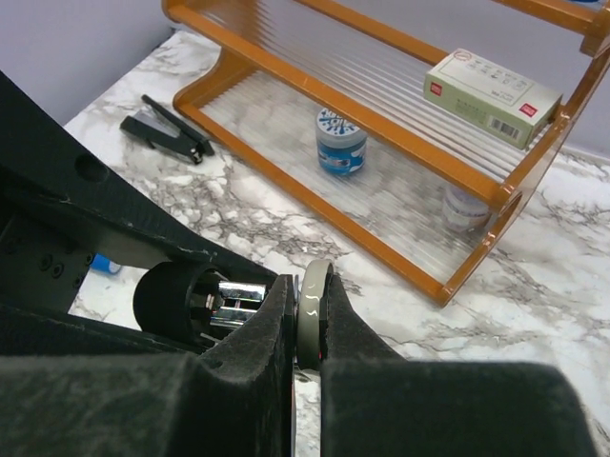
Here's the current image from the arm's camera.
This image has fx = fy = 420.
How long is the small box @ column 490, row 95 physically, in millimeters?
It comes to about 114 mm.
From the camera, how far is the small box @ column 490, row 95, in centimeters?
37 cm, roughly.
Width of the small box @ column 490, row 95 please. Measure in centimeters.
Just about 6 cm.
